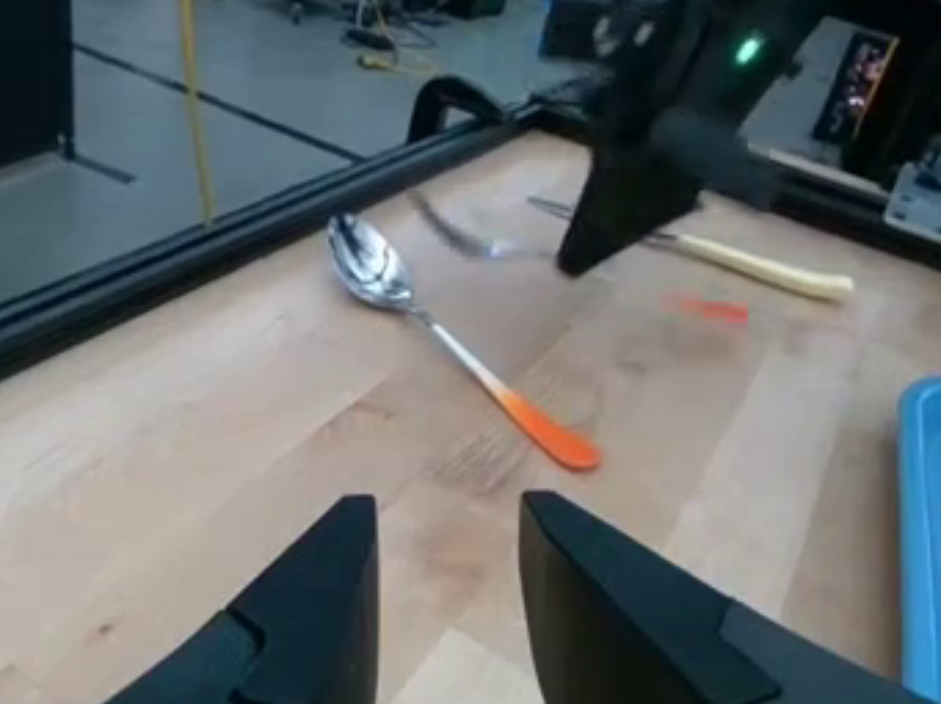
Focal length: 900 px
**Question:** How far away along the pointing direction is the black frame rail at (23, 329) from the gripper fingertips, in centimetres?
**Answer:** 27.6 centimetres or so.

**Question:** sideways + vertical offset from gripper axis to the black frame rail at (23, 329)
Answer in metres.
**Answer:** It's 0.158 metres to the left and 0.064 metres down.

